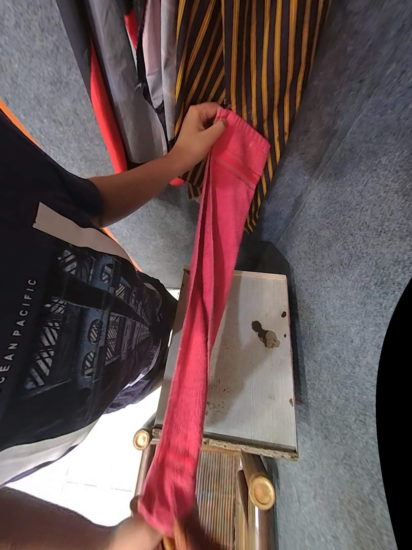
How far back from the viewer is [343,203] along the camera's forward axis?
34.3cm

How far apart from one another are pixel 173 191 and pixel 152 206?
4.69 inches

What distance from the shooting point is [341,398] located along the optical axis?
313 millimetres

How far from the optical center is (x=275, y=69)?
24.3 cm

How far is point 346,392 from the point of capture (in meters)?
0.303

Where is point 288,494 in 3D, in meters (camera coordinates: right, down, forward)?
(0.215, 0.574, 0.461)

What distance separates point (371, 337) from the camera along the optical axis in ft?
0.867

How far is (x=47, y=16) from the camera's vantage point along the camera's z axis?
0.890 ft

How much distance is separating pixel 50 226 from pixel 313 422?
22.73 inches

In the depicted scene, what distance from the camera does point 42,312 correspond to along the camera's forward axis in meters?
0.153

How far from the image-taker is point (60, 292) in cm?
16.8

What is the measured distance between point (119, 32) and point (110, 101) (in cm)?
8.6

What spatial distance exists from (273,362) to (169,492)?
289 mm

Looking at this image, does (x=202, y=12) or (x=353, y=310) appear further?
(x=353, y=310)

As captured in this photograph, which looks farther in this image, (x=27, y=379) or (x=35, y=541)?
(x=35, y=541)

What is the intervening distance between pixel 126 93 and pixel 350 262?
1.641 feet

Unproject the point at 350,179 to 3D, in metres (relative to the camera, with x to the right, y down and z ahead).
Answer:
(0.270, -0.178, 0.330)

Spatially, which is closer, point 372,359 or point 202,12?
point 202,12

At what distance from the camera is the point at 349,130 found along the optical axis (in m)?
0.332

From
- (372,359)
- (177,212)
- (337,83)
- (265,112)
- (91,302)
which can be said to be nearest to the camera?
(91,302)

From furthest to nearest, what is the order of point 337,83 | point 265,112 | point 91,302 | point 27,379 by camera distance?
point 337,83
point 265,112
point 91,302
point 27,379

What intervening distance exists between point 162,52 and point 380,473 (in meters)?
0.627

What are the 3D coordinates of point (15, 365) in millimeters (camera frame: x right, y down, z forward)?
(-145, 69, 134)
